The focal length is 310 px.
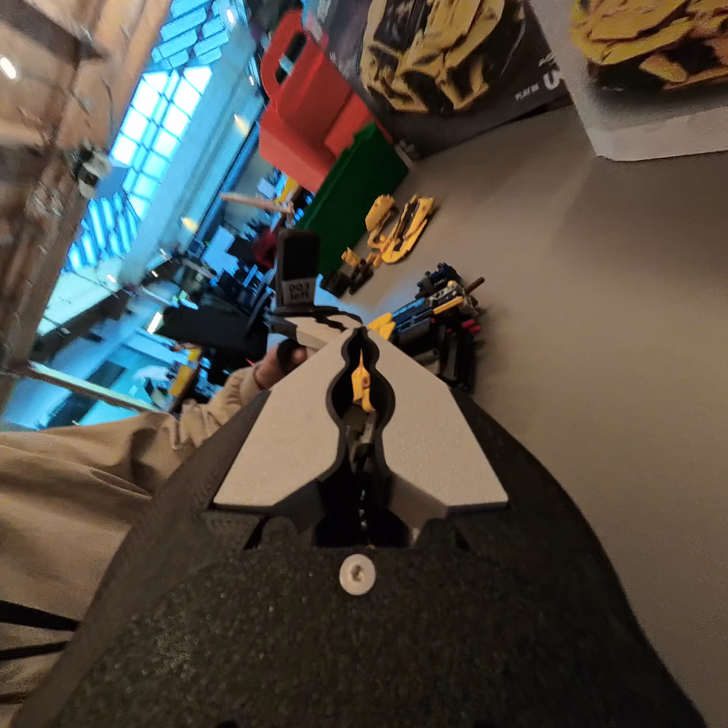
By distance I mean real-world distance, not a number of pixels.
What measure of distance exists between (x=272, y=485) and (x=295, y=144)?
0.86 meters

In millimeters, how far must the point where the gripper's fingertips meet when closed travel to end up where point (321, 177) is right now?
796

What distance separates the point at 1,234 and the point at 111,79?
233.7 centimetres

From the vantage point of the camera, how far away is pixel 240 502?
64 millimetres

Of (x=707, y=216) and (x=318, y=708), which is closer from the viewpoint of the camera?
(x=318, y=708)

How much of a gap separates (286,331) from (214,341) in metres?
1.24

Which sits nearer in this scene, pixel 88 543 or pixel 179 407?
pixel 88 543

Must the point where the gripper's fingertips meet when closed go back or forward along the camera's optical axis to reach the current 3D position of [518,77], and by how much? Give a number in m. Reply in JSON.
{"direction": "forward", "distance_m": 0.153}

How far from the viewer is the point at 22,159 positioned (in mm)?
3616

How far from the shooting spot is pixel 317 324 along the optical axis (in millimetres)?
267

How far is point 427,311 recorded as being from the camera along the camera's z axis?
22.6 centimetres

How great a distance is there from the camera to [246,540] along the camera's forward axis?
2.28 inches

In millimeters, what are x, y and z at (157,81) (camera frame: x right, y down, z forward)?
(-3214, -4393, 4747)

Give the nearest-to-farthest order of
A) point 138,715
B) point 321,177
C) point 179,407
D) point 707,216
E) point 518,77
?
1. point 138,715
2. point 707,216
3. point 518,77
4. point 321,177
5. point 179,407

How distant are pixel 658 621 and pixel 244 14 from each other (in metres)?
7.82

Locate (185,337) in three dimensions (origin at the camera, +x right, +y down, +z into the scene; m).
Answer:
(-0.762, -0.114, 1.301)

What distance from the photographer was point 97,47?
3.41m

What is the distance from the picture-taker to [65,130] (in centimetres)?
374.1

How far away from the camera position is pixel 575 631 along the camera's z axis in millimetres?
43

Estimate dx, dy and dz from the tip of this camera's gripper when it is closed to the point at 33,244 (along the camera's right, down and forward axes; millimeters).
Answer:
(-4391, -1572, 3912)

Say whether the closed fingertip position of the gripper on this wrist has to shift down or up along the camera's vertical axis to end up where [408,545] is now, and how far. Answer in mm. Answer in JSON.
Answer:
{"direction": "down", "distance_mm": 132}

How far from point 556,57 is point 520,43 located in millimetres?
134

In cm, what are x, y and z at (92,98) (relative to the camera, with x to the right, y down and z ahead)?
(-335.7, -328.7, 377.4)

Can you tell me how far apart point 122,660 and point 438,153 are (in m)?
0.62

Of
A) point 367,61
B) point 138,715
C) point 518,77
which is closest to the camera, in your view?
point 138,715

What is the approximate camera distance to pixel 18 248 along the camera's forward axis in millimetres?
4015

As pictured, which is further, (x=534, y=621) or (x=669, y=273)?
(x=669, y=273)
